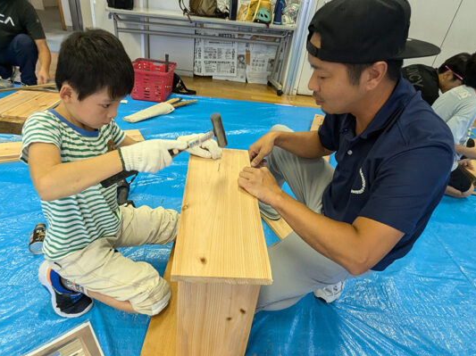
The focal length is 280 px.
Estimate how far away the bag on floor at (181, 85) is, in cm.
381.1
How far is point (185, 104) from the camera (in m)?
3.36
